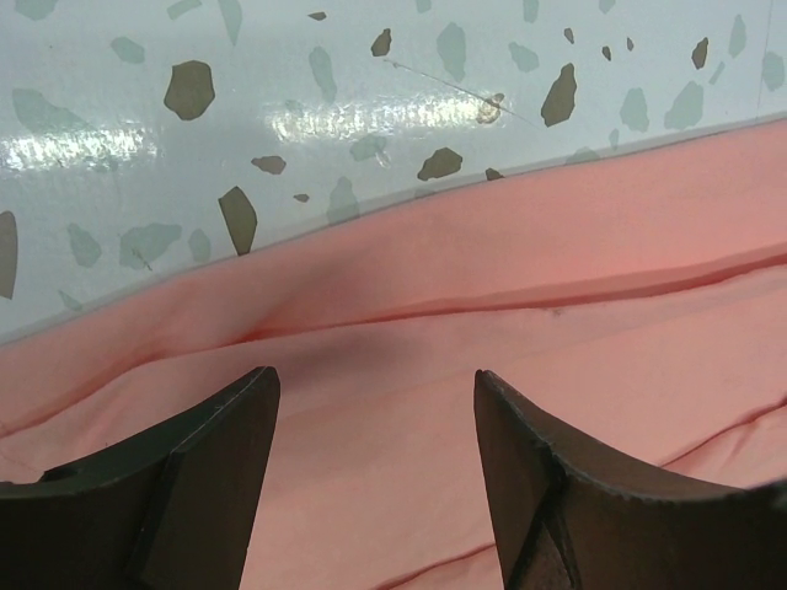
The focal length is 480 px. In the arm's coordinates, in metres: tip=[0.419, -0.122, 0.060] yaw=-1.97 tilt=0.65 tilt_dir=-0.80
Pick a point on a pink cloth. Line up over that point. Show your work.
Pink cloth: pixel (619, 285)
Where the gripper would land: (345, 331)
Error right in the picture ≈ 0.131 m
Error up in the picture ≈ 0.012 m
Picture right, in the arm's axes = (cos(yaw), sin(yaw)) = (cos(-1.97), sin(-1.97)) = (-0.389, -0.921)
Picture up, in the arm's axes = (-sin(yaw), cos(yaw)) = (0.921, -0.389)
Move = error right × picture right + error up × picture up = 0.131 × (-0.389, -0.921) + 0.012 × (0.921, -0.389) = (-0.040, -0.125) m
Goal = tip + move = (0.419, -0.122) + (-0.040, -0.125) = (0.379, -0.247) m
Length of the move = √((-0.040)² + (-0.125)²) = 0.131 m
Already lined up (within 0.02 m)? 0.131 ≥ 0.02, so no
